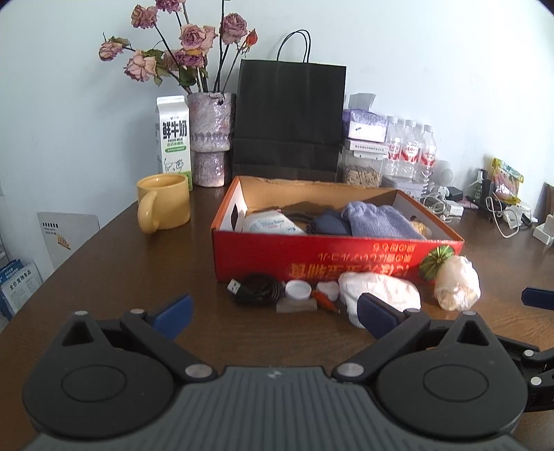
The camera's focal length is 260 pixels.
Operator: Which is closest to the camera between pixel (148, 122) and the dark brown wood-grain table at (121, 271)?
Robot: The dark brown wood-grain table at (121, 271)
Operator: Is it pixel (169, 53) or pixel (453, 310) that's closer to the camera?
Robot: Pixel (453, 310)
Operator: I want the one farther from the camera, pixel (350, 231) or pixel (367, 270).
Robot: Pixel (350, 231)
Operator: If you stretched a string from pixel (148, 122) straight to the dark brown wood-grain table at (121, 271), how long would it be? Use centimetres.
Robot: Approx. 55.3cm
